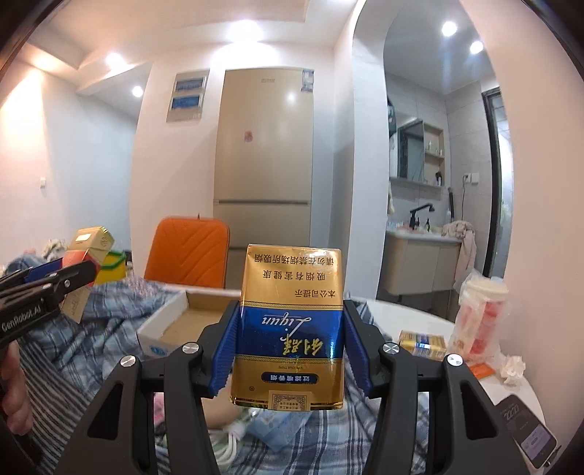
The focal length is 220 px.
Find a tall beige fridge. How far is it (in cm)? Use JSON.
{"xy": [264, 132], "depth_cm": 107.2}
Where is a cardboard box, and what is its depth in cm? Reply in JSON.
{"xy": [179, 322], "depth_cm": 37.4}
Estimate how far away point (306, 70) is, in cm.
101.1
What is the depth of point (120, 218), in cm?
260.2
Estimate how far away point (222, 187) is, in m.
1.106
